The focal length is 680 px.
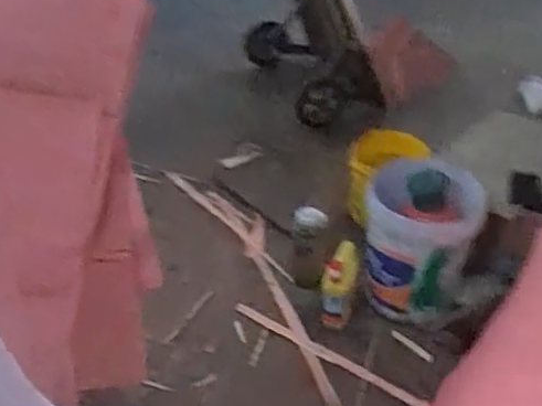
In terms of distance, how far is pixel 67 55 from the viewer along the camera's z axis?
50.78 inches

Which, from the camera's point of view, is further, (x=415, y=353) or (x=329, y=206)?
(x=329, y=206)

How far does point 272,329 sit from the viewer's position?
184.1cm

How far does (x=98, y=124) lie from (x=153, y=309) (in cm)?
77.2

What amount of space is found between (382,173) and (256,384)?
2.165ft

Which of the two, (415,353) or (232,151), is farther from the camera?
(232,151)

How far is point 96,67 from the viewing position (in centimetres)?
128.6

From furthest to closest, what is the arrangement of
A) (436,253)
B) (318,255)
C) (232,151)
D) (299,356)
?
(232,151) → (318,255) → (299,356) → (436,253)

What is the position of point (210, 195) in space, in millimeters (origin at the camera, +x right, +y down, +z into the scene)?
(-202, -24, 2349)

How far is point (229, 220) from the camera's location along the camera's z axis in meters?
2.237

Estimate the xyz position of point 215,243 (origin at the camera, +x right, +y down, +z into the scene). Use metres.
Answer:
(-0.170, 0.127, 2.188)

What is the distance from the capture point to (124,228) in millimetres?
1503

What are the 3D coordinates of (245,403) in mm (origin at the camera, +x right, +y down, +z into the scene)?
(-59, 493, 1708)

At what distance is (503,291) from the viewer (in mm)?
1737

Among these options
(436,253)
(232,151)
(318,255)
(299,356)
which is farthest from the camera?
(232,151)

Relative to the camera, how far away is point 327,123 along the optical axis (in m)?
2.555

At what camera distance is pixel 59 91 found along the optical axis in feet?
4.321

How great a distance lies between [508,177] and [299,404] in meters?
0.888

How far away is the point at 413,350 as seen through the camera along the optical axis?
170.4 cm

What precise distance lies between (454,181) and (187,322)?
0.813 meters

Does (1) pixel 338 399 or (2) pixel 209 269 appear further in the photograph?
(2) pixel 209 269

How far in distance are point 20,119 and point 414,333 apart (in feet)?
3.452

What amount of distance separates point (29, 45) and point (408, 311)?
107.1cm
